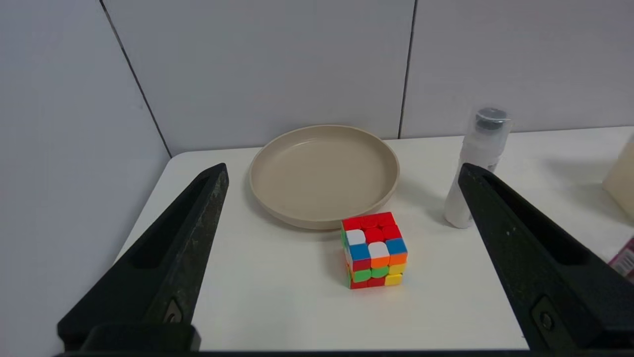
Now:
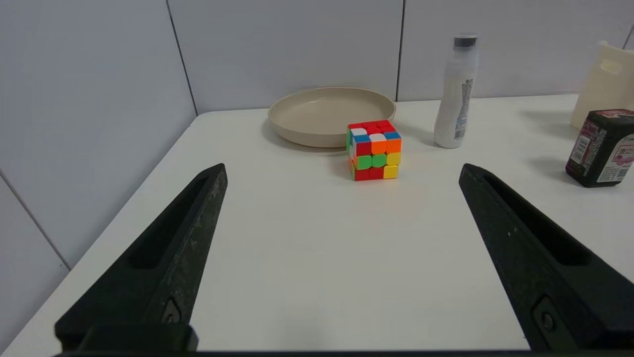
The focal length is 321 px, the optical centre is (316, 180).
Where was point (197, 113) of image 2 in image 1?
[170, 154]
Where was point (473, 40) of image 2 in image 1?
[500, 124]
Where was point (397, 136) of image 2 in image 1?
[402, 245]
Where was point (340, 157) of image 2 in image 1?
[335, 243]
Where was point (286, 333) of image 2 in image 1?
out of view
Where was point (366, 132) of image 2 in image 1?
[365, 238]
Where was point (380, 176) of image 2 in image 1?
[381, 284]
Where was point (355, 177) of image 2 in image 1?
[352, 285]
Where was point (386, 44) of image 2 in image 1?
[389, 78]
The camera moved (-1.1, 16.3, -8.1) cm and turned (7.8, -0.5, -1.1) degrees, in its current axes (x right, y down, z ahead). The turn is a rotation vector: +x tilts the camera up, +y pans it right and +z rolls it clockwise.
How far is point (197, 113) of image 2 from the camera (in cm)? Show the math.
Same point in image 1: (170, 154)
Lens distortion: small
Corrected for the turn = (170, 154) rotated by (-7.8, 0.5, 1.1) degrees = (174, 195)
Disparity in y = 195 − 113 = 82 px
Pixels from centre = 195 − 180 = 15 px
Depth = (focal length × move down − pixels from centre × move ahead) ÷ disparity = (321 × 16.3 − 15 × (-8.1)) ÷ 82 = (5232.3 − (-121.5)) ÷ 82 = 5353.8 ÷ 82 = 65.3 cm
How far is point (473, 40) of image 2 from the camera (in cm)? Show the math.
Same point in image 1: (500, 124)
Lens distortion: small
Corrected for the turn = (500, 124) rotated by (-7.8, 0.5, 1.1) degrees = (502, 172)
Disparity in y = 172 − 40 = 132 px
Pixels from centre = 172 − 180 = -8 px
Depth = (focal length × move down − pixels from centre × move ahead) ÷ disparity = (321 × 16.3 − (-8) × (-8.1)) ÷ 132 = (5232.3 − 64.8) ÷ 132 = 5167.5 ÷ 132 = 39.1 cm
